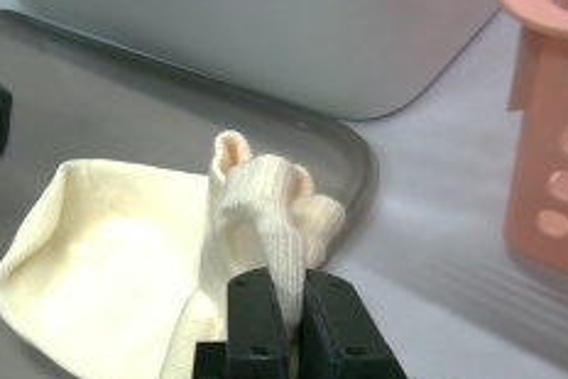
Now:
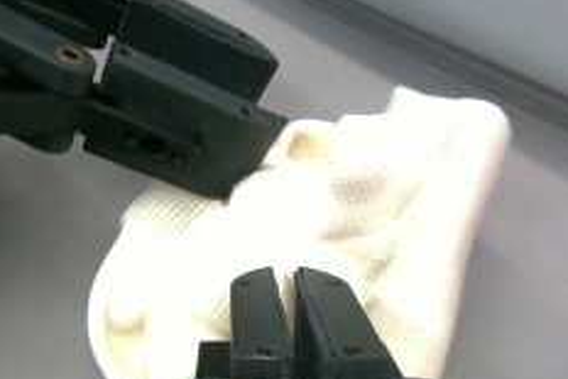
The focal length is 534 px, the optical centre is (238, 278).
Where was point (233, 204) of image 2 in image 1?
[45, 200]
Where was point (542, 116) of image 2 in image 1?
[269, 114]
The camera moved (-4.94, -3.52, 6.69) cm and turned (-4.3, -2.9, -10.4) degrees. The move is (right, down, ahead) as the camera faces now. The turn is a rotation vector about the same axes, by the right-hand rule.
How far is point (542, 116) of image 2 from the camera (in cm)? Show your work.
In image 1: (269, 114)
Lens distortion: small
Corrected for the turn = (269, 114) rotated by (4.3, 2.9, 10.4) degrees = (331, 79)
Disparity in x = 331 - 542 = -211 px
Pixels from centre = 331 - 238 = 93 px
Depth = (focal length * move right - pixels from centre * move ahead) / disparity = (534 * (-4.94) - 93 * 6.69) / (-211) = (-2637.96 - 622.17) / (-211) = -3260.13 / (-211) = 15.5 cm
